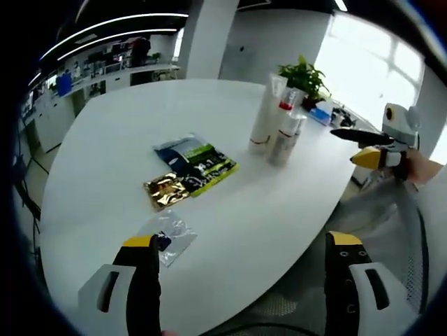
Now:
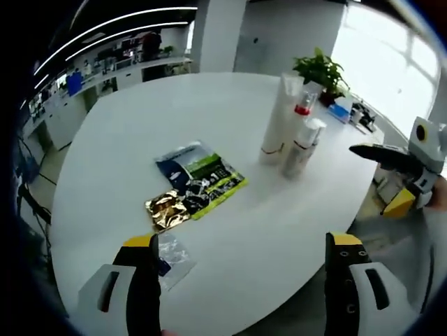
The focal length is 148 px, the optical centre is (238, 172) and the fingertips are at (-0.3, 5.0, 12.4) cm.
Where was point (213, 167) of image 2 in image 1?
[208, 155]
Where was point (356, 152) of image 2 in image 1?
[336, 135]
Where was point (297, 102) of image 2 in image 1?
[281, 99]
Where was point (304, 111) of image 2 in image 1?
[287, 107]
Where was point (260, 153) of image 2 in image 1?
[249, 143]
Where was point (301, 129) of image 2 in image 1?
[285, 120]
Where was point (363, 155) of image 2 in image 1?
[342, 137]
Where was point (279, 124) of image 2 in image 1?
[265, 119]
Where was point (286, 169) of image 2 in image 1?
[272, 156]
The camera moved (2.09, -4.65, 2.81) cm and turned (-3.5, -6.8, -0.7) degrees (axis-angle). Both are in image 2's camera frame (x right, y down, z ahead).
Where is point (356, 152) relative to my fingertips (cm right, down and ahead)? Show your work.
Match in image 1: (336, 135)
Lens distortion: too large to triangulate
Estimated depth ≈ 19.8 cm
Right of the camera ≈ 20.8 cm
Down from the camera ≈ -3.5 cm
Offset = (right, down, depth) - fingertips = (20.8, -3.5, 19.8) - (-0.3, 5.0, 12.4) = (21.1, -8.5, 7.4) cm
Between the fingers? no
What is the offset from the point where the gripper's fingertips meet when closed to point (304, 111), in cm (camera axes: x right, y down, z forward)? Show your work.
Match in image 1: (287, 107)
Lens distortion: too large to triangulate
Estimated depth ≈ 23.8 cm
Right of the camera ≈ 12.2 cm
Down from the camera ≈ -11.3 cm
Offset = (right, down, depth) - fingertips = (12.2, -11.3, 23.8) - (-0.3, 5.0, 12.4) = (12.5, -16.3, 11.4) cm
Between the fingers? no
